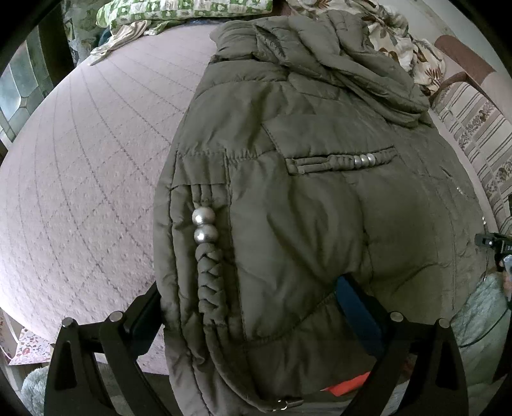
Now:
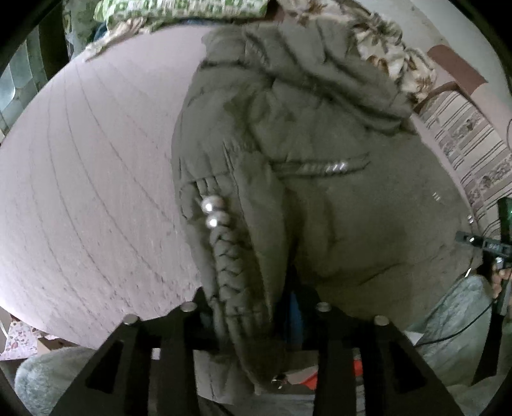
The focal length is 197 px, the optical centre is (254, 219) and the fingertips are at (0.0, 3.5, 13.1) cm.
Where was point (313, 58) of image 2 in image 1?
[329, 49]
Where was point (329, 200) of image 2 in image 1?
[360, 196]
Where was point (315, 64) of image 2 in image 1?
[331, 55]
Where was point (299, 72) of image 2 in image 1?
[315, 64]
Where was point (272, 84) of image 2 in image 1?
[288, 77]
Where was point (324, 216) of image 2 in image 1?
[355, 213]
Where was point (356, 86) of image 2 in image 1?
[374, 77]
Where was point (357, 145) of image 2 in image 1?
[382, 137]
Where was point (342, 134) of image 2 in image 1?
[365, 126]
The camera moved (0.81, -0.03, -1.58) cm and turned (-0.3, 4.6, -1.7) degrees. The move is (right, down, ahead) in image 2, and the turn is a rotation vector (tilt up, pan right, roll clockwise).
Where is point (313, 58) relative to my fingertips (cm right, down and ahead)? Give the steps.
Same point in image 1: (329, 49)
Lens distortion: too large to triangulate
Estimated depth: about 18.8 cm
Right of the camera: about 7.8 cm
Down from the camera: about -21.6 cm
From the fingertips = (right, down, depth) - fingertips = (7.8, -21.6, 18.8) - (0.0, 3.5, 13.1) = (7.8, -25.1, 5.7) cm
Between the fingers? no
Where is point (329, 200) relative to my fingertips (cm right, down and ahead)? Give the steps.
Same point in image 1: (360, 196)
Lens distortion: too large to triangulate
Estimated depth: about 14.8 cm
Right of the camera: about 5.9 cm
Down from the camera: about -1.5 cm
From the fingertips = (right, down, depth) - fingertips = (5.9, -1.5, 14.8) - (0.0, 3.5, 13.1) = (5.9, -5.0, 1.7) cm
Between the fingers? no
